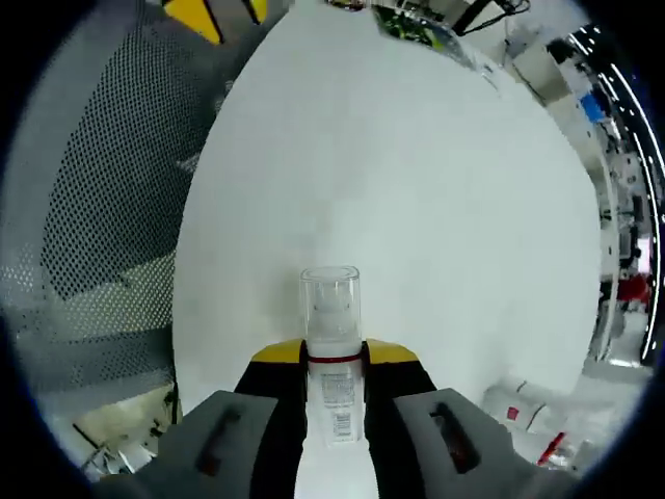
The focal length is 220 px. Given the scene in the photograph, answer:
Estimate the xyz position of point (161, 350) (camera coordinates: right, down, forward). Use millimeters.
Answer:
(-140, 85, 121)

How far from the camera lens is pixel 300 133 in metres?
0.15

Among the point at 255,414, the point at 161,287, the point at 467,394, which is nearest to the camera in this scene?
the point at 255,414

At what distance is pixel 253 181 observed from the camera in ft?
0.48

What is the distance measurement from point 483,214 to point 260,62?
0.887 ft

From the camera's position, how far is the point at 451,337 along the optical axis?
6.60 inches

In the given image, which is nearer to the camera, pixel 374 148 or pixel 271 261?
pixel 271 261

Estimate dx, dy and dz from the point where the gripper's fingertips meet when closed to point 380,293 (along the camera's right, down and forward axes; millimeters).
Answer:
(23, -20, 30)

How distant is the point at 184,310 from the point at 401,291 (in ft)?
0.54

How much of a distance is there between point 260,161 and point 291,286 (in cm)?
9.3

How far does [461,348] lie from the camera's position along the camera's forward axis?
0.17 meters

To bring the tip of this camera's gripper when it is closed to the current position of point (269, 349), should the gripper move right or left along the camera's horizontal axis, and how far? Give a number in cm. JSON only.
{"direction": "left", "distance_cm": 4.3}

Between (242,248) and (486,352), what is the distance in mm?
259

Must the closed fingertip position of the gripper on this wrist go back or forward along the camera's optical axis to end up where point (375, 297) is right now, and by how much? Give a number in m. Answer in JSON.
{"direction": "forward", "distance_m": 0.029}

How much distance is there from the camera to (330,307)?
0.341ft

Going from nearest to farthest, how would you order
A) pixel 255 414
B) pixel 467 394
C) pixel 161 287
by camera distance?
1. pixel 255 414
2. pixel 161 287
3. pixel 467 394

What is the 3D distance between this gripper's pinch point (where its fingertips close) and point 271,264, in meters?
0.07

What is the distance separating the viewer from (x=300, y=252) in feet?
0.49

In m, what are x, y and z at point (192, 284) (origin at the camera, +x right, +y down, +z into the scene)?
(-0.101, 0.028, 0.132)

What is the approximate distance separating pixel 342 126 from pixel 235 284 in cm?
14.6

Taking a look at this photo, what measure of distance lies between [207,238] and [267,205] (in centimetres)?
5.0

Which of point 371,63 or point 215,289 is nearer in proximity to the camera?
point 215,289

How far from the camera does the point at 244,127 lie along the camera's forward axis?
0.478 feet

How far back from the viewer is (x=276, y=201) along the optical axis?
14.8cm

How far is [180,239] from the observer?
0.432 feet

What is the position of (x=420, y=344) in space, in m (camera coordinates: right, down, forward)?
(0.072, 0.083, 0.161)

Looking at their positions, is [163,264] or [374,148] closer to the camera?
[163,264]
